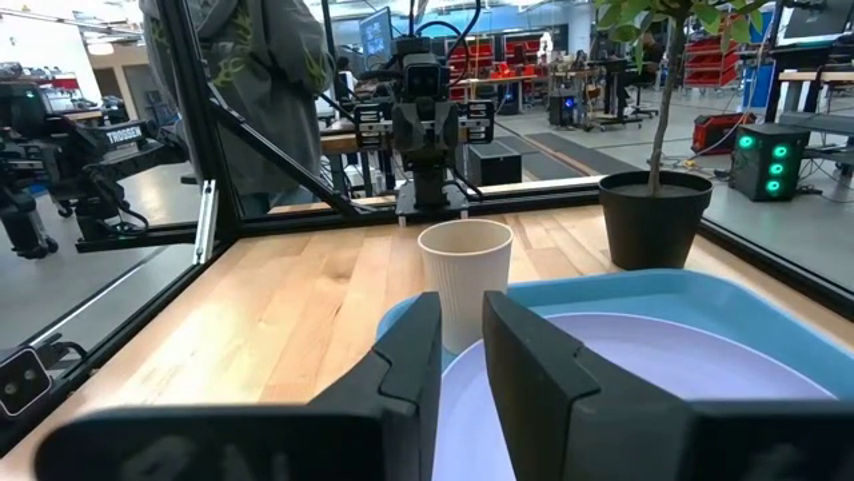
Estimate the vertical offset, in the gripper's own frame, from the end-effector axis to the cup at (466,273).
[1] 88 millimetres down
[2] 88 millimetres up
[1]
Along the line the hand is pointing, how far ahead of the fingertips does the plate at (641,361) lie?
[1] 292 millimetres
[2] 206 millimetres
[2]
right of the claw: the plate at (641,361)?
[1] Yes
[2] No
[1]
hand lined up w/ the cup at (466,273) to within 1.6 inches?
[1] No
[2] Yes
[1]
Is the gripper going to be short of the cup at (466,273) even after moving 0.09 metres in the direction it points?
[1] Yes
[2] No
[1]
